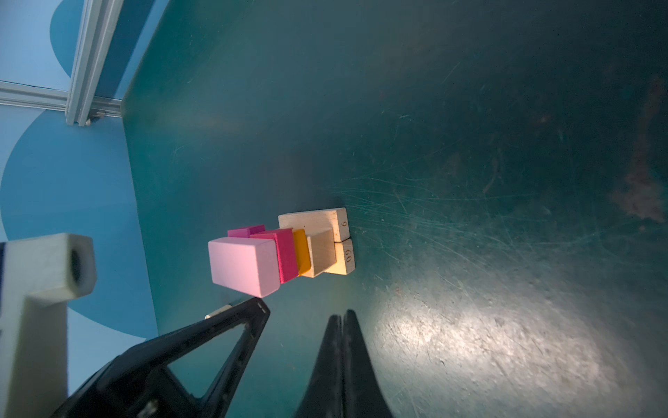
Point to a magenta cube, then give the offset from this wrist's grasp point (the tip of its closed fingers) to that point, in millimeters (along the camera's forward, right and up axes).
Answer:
(243, 232), offset (75, -67, 24)

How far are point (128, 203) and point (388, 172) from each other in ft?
2.266

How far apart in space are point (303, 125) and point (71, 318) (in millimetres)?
676

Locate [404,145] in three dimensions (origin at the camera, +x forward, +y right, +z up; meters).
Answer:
(0.168, 0.048, 0.031)

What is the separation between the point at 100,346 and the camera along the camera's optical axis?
1.712 feet

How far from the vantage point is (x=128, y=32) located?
1.403ft

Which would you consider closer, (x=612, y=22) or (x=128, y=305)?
(x=612, y=22)

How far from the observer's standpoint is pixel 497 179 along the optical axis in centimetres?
13.7

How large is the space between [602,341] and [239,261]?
197mm

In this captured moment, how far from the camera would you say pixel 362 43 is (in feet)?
0.594

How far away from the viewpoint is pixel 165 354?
11.9cm

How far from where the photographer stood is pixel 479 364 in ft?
0.494

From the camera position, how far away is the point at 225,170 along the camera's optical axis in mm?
317

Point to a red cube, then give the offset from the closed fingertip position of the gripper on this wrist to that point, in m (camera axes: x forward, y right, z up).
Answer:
(287,253), offset (0.059, -0.031, 0.014)

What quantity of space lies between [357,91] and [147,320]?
71.5 centimetres

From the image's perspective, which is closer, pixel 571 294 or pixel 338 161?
pixel 571 294

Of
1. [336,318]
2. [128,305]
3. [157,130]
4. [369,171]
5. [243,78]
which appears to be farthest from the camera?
[128,305]

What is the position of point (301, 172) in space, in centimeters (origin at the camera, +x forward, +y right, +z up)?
(23.2, -3.5, 1.9)

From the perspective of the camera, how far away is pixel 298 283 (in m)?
0.249
